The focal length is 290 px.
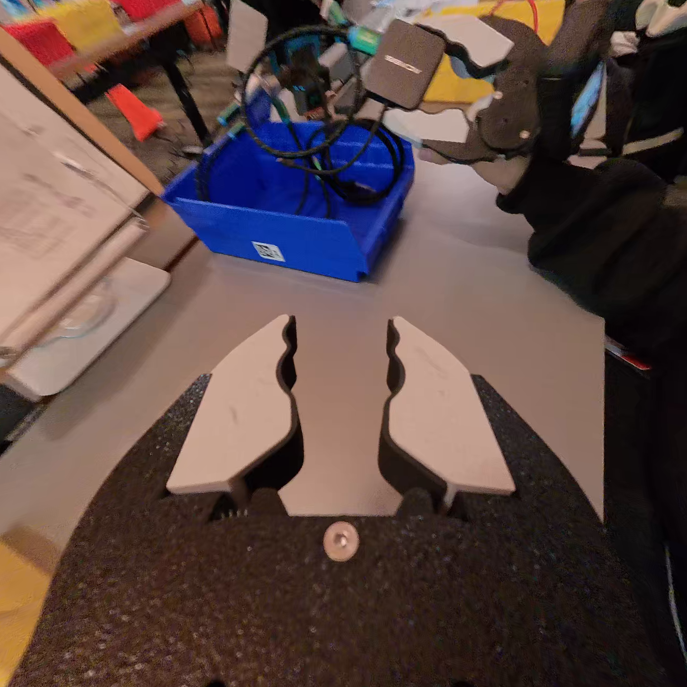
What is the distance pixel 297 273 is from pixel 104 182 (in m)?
0.247

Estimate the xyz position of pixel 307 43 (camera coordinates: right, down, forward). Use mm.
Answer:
(-87, -738, 708)

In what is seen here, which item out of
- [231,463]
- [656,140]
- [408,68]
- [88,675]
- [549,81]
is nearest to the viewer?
[88,675]

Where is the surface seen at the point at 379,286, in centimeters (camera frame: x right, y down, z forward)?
(4.7, -7.5, 38.3)

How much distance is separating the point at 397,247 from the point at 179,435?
39.9 centimetres

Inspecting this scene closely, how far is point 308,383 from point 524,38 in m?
0.371

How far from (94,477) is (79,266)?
22.9cm

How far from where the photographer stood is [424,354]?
10.0 centimetres

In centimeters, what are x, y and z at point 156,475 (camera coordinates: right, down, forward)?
(-4.1, 2.9, 6.3)

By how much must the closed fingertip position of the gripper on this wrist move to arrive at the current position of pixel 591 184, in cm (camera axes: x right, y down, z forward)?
(24.0, -14.3, 13.6)

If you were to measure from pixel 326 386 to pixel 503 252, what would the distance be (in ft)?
0.959

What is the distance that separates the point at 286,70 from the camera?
0.664m

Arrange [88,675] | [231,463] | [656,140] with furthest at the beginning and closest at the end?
[656,140] > [231,463] > [88,675]

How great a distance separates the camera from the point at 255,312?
1.288 ft

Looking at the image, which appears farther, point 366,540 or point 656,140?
point 656,140

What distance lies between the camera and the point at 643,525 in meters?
0.252

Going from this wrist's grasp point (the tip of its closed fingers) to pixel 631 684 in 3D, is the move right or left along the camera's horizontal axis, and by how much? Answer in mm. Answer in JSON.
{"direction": "right", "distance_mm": 38}

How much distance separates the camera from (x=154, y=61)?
1.482 m

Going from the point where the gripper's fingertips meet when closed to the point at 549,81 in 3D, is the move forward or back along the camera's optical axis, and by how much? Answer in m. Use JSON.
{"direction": "forward", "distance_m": 0.047}

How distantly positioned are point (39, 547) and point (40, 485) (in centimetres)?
6.4

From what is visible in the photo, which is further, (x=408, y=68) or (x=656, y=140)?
(x=656, y=140)

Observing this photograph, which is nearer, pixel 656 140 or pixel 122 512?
pixel 122 512

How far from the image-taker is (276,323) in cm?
11.7

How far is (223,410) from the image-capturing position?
78mm

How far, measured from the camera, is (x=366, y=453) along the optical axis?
10.90 inches

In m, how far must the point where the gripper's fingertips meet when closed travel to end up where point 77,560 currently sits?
0.114

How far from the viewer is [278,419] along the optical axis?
0.076 meters
